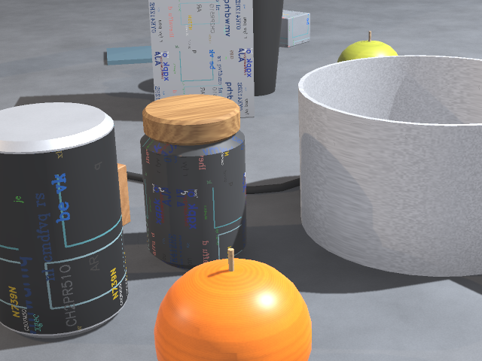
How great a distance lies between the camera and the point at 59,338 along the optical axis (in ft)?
1.37

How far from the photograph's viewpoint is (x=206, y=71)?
75.0 centimetres

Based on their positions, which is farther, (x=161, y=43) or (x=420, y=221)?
(x=161, y=43)

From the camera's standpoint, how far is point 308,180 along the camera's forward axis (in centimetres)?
51.0

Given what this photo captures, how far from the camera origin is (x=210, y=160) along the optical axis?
1.492 ft

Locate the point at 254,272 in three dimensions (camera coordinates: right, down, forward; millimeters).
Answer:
(6, 40, 346)

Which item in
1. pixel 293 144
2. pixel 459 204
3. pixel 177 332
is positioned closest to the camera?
pixel 177 332

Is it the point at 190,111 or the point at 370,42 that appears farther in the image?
the point at 370,42

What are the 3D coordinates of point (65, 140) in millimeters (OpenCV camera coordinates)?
(-84, -19, 381)

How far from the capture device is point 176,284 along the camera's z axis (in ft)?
1.16

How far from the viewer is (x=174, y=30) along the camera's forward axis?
733 millimetres

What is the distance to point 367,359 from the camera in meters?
0.39

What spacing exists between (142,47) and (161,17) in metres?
0.33

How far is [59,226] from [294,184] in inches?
9.69

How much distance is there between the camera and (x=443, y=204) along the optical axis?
0.45 meters

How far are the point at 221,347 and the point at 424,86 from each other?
0.34 meters

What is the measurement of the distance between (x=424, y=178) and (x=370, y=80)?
0.16m
